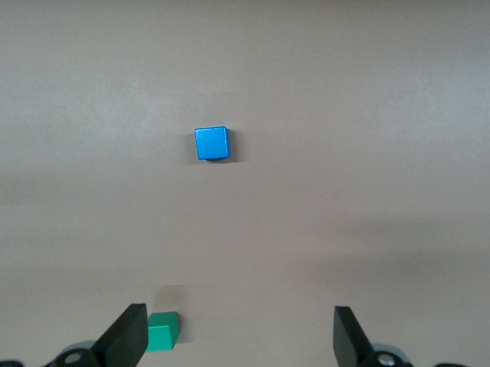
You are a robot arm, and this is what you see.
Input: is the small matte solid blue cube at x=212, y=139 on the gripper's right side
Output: Nope.
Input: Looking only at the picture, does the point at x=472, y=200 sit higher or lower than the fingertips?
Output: Higher.
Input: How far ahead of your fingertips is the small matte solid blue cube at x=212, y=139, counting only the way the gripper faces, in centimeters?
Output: Approximately 36.2 cm.
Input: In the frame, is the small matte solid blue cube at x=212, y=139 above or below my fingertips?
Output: Above.
